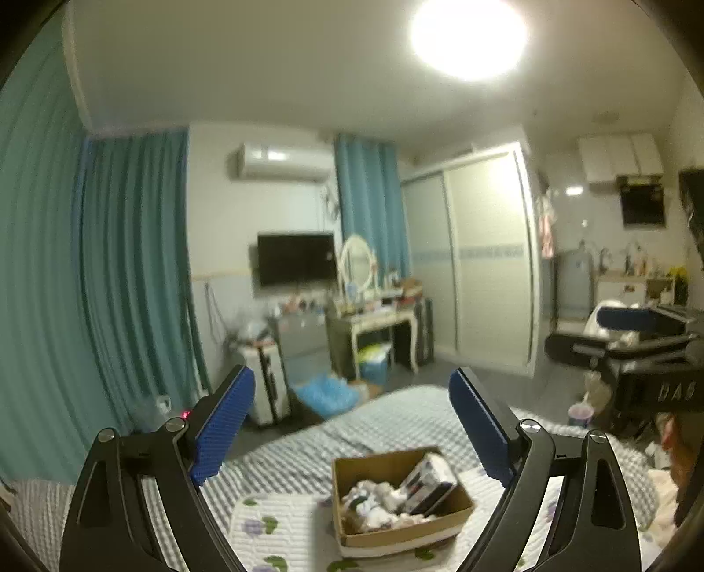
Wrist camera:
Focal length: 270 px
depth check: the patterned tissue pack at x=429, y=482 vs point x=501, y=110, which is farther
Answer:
Point x=501, y=110.
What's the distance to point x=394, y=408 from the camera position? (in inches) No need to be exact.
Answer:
About 31 inches.
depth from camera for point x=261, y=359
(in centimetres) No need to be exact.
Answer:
About 172 centimetres.
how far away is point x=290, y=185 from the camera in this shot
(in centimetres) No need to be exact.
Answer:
About 226 centimetres.
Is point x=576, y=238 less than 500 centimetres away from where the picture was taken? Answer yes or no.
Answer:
Yes.
